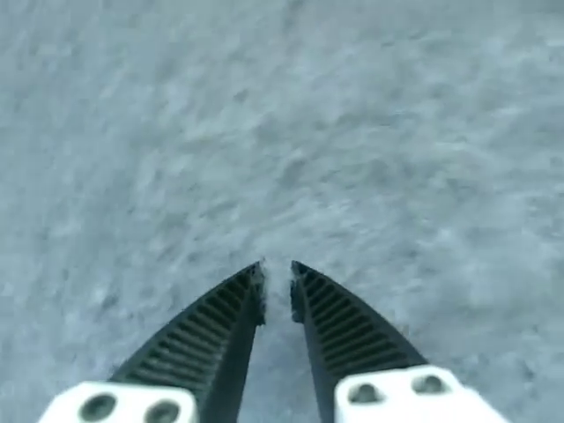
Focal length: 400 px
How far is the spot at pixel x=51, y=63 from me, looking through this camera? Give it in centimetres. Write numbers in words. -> Sixteen centimetres
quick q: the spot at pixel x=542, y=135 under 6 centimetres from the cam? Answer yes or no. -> No
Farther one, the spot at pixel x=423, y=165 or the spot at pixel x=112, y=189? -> The spot at pixel x=112, y=189
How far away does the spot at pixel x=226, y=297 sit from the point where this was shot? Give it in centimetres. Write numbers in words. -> Eleven centimetres
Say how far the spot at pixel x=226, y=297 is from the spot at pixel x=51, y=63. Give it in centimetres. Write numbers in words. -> Thirteen centimetres
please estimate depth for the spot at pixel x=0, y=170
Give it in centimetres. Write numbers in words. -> Seventeen centimetres
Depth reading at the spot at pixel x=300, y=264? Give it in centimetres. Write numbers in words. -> Thirteen centimetres
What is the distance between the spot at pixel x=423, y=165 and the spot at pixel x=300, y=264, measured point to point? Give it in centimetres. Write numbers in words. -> Five centimetres
